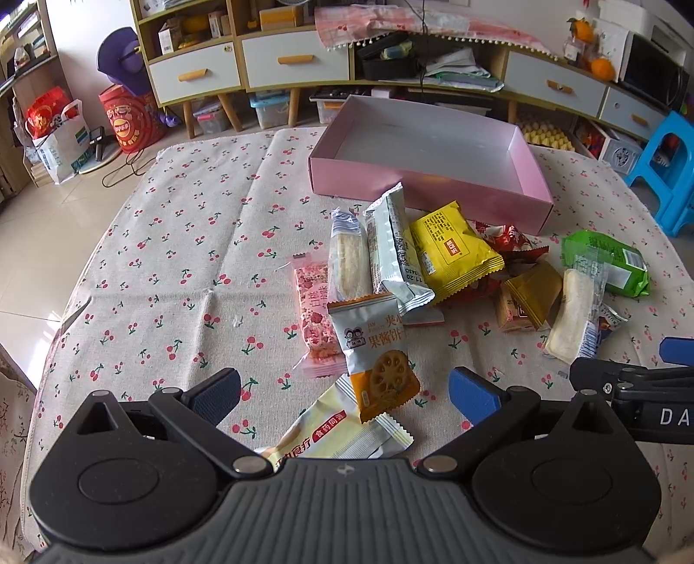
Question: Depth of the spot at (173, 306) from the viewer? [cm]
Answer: Roughly 25.2 cm from the viewpoint.

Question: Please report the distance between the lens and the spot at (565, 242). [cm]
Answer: Estimated at 26.7 cm.

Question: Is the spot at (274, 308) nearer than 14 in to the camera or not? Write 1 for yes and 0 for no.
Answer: 1

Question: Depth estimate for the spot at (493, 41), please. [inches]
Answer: Looks like 28.7 in.

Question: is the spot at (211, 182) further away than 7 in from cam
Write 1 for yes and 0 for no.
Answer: 1

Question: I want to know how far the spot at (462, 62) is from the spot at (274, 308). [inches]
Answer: Approximately 43.8 in.

